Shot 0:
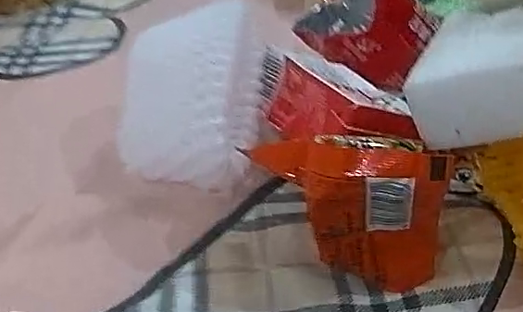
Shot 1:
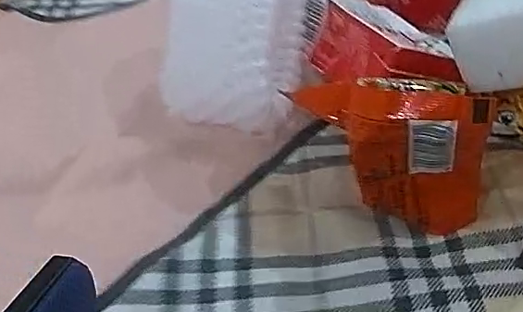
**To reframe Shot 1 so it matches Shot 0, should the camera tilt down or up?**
up

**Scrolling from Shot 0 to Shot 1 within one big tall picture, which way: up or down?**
down

